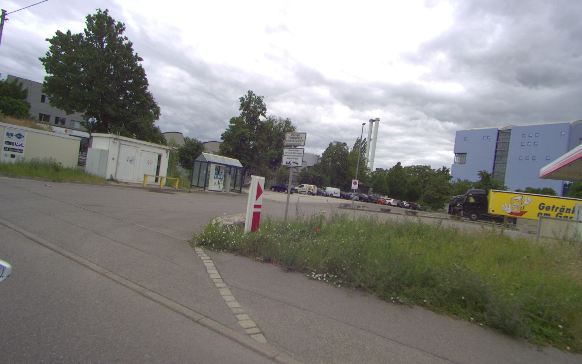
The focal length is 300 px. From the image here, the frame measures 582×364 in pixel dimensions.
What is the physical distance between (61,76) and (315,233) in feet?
94.1

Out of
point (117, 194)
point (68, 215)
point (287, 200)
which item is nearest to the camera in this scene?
point (68, 215)

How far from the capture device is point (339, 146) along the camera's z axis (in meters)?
69.4

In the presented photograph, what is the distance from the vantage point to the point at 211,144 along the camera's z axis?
75965mm

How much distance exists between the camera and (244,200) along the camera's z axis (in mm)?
24151

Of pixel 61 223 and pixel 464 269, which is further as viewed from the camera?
pixel 61 223

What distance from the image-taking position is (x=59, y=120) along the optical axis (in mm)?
54692

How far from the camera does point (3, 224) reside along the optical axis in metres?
6.34

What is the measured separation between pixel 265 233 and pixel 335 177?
6614 cm

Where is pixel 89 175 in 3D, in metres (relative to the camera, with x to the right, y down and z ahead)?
(-12.66, -0.88, 18.66)

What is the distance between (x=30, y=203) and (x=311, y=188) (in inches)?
1794

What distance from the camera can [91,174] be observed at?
746 inches

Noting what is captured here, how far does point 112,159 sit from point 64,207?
13.4 metres

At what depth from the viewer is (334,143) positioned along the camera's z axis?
71921 millimetres

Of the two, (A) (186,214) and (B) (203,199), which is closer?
(A) (186,214)

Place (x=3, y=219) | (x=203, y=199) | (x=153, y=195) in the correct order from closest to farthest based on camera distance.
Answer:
1. (x=3, y=219)
2. (x=153, y=195)
3. (x=203, y=199)

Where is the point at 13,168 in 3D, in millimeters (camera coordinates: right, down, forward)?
(-14942, -1137, 16032)

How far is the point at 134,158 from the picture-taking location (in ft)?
72.8

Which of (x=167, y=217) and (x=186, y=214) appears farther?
(x=186, y=214)

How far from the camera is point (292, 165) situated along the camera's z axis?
23.7 feet

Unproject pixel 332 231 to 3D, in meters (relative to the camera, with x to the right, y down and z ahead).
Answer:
(0.81, 0.79, 5.94)

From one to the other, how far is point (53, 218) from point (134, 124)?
2393 centimetres

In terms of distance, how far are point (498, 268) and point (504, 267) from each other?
0.15 metres
